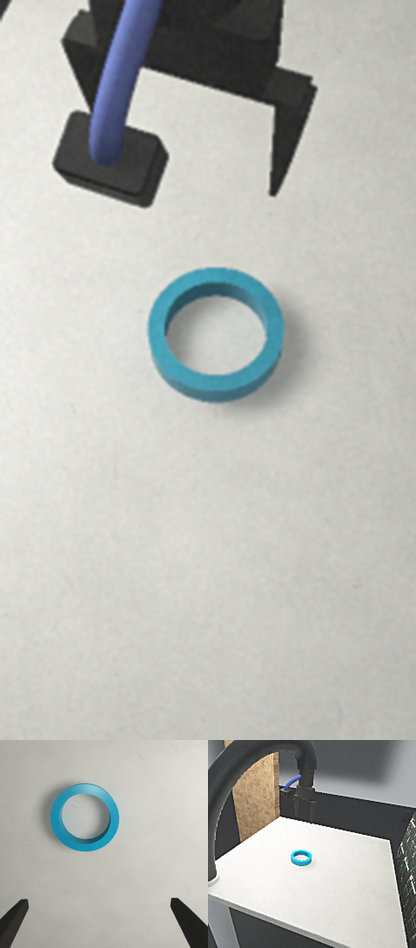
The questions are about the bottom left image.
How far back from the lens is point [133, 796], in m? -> 0.301m
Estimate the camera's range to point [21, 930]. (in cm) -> 38.5cm
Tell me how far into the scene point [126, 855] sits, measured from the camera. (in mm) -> 336mm
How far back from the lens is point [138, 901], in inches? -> 14.5in
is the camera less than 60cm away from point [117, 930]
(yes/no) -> yes
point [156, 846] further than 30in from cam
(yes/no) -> no
